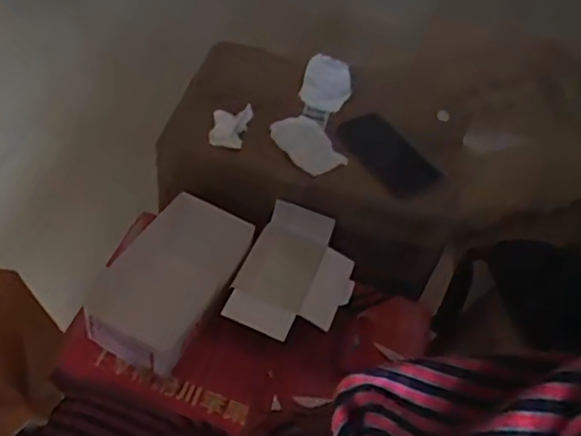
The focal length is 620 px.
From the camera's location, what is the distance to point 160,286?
3.022 feet

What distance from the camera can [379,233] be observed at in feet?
2.927

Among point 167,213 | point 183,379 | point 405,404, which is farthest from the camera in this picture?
point 167,213

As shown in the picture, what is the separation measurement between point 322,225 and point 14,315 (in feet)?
1.654

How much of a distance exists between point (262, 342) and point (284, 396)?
75 mm

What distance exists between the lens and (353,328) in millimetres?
936

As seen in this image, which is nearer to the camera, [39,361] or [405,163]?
[39,361]

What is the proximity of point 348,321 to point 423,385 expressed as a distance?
0.610 meters

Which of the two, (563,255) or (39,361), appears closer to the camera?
(39,361)

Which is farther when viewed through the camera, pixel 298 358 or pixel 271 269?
pixel 271 269

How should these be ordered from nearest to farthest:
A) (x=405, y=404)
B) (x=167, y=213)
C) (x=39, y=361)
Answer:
(x=405, y=404), (x=39, y=361), (x=167, y=213)

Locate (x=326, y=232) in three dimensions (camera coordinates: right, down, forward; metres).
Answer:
(0.049, 0.021, 0.893)

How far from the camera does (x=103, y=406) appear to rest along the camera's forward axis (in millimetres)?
470

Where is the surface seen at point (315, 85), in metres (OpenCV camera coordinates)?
(0.038, -0.210, 0.989)

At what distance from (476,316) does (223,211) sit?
0.409 m

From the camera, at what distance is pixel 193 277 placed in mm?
924

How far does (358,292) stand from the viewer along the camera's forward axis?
3.159 ft

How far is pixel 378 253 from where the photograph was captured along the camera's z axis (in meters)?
0.906

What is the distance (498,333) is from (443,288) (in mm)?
127

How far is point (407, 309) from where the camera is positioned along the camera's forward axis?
95.5 centimetres

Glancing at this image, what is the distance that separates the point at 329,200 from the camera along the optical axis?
86.9 centimetres

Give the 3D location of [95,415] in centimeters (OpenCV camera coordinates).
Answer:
(-15.0, 15.3, 46.2)

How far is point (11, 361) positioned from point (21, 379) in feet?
0.050
